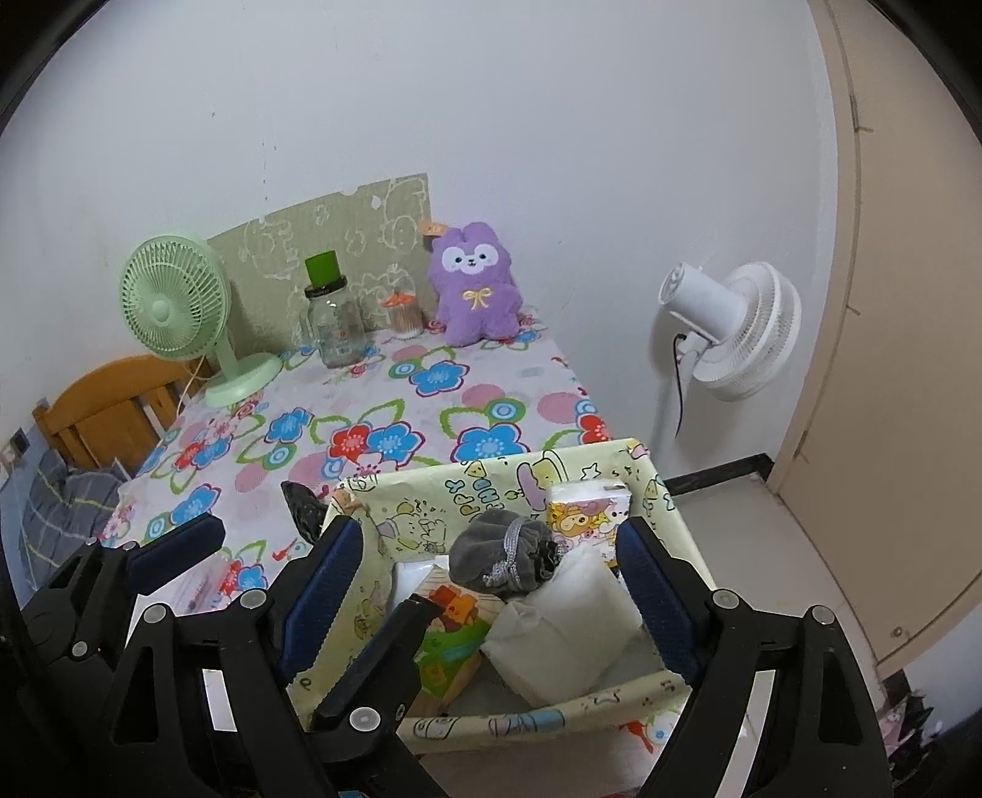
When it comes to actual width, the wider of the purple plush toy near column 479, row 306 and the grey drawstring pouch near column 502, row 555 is the purple plush toy.
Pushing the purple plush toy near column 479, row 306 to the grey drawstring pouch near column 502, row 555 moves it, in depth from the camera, closer
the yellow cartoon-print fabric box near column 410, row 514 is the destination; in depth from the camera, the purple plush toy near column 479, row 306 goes closer
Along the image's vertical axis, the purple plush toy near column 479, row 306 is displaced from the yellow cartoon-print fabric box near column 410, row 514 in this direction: up.
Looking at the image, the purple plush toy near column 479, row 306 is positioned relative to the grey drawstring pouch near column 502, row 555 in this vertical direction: up.
